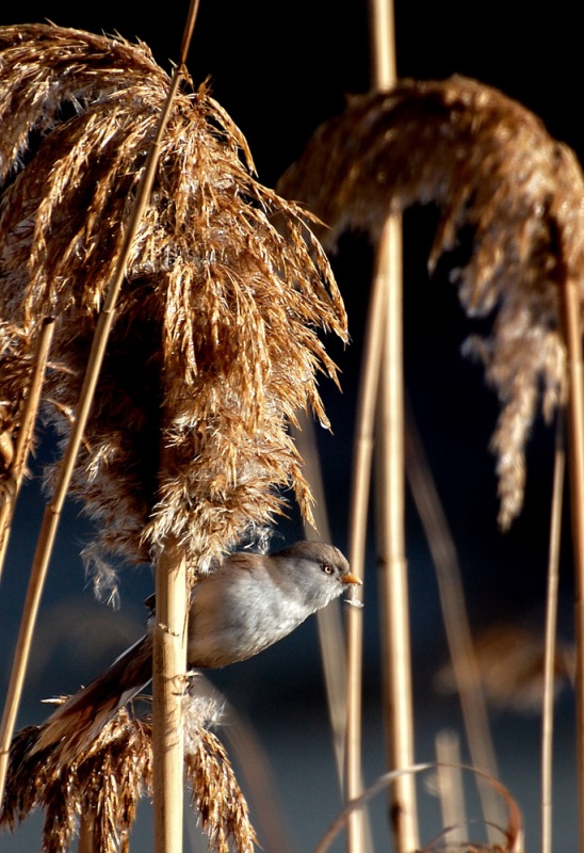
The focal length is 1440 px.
Of the bird located at (212, 630) and pixel (214, 243), the more distant from the viewpoint is the bird located at (212, 630).
The distance between the lens and the thin dry stalk located at (358, 541) is 55 centimetres.
Pixel (288, 392) appears at a camera distance of 50 centimetres.
Along the camera's viewing axis, pixel (498, 363) is 45 centimetres out.
Measured from the camera, pixel (388, 117) is 43 centimetres away.
